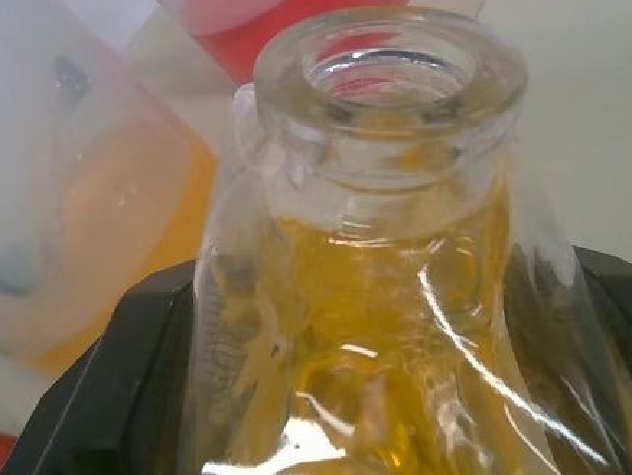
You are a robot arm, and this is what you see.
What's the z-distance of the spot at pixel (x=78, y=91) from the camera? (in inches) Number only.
9.8
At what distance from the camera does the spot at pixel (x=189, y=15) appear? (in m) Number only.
0.312
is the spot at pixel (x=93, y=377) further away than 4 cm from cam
yep
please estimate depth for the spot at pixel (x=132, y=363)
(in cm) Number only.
6.4
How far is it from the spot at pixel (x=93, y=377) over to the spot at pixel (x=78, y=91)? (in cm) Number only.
21.9
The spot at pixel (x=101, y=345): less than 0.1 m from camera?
yep
